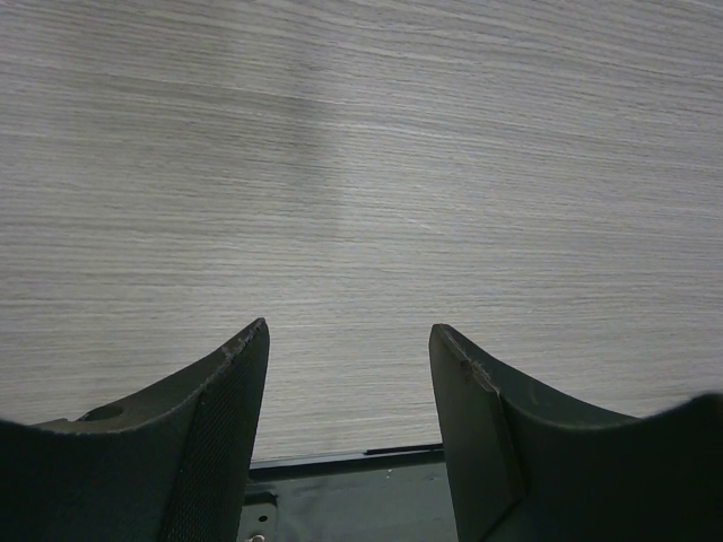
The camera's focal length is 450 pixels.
**Question:** Work out how far the spot at pixel 426,299 is from the camera's viewpoint.
**Answer:** About 28.3 cm.

**Question:** Need the closer of the spot at pixel 157,466 and the spot at pixel 465,199 to the camera.
**Answer:** The spot at pixel 157,466 is the nearer one.

**Question:** What distance separates the spot at pixel 461,25 from the camera?
**Answer:** I'd estimate 22.2 cm.

**Question:** Looking at this photo, what's the depth of the spot at pixel 428,130?
**Answer:** Close to 23.9 cm.

**Question:** What distance is the spot at pixel 71,289 from the camera at?
**Answer:** About 22.3 cm.

**Question:** From this vantage point, how far off is the spot at pixel 202,326?
**Answer:** The depth is 25.0 cm.

**Question:** Give me the direct distance from the spot at pixel 428,130 to the spot at pixel 202,326.
**Answer:** They're about 16.6 cm apart.

